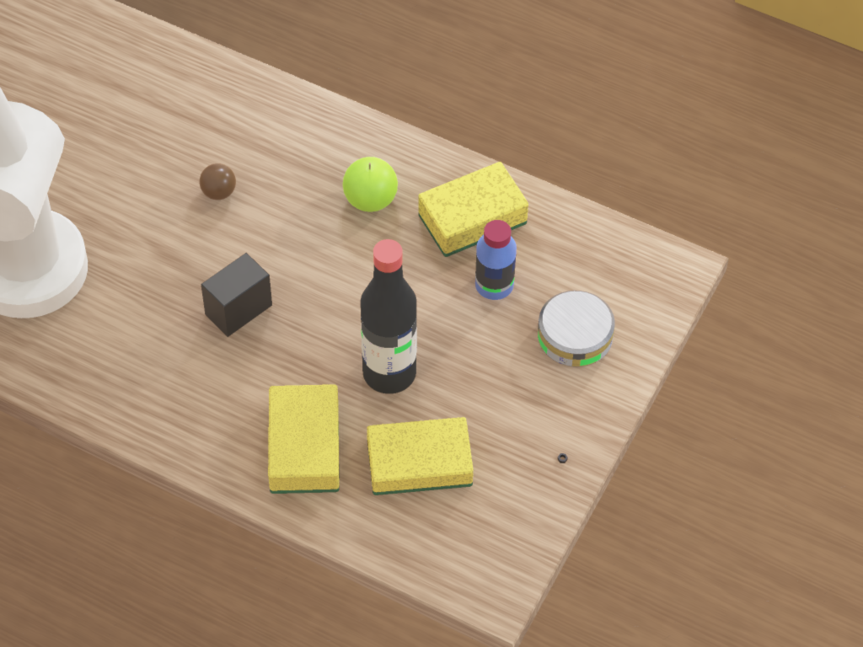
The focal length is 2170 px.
A gripper closing on the can needs an opening of about 0.3ft.
The longest visible dimension of the sponge at pixel (303, 439) is 0.4ft.
The vector from the bottle at pixel (388, 323) to the ball at pixel (217, 181) has a length of 1.1ft.
